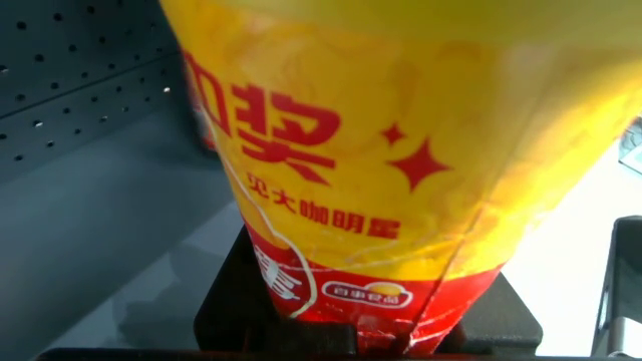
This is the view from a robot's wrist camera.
farther target (the spot at pixel column 163, row 319, the spot at pixel column 144, row 217): The spot at pixel column 144, row 217.
foreground pick, the spot at pixel column 21, row 205 vs the spot at pixel column 156, row 160: The spot at pixel column 21, row 205.
the spot at pixel column 124, row 254 depth (from camera): 26.8 centimetres.
